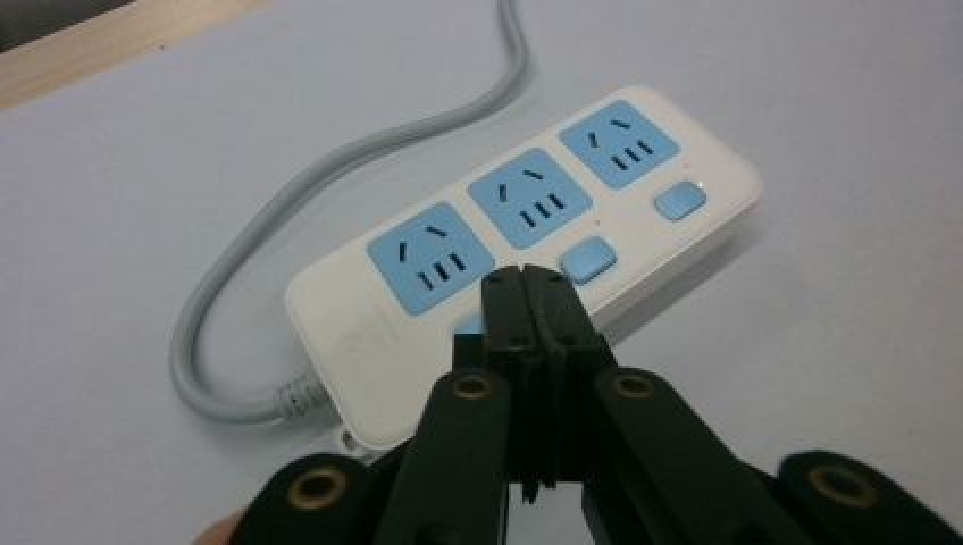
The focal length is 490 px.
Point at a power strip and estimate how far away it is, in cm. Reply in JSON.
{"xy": [609, 200], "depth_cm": 17.5}
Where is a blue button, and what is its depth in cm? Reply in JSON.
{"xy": [677, 203], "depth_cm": 17.3}
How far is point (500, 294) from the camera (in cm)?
10.2
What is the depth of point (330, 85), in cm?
25.7
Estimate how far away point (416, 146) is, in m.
0.23
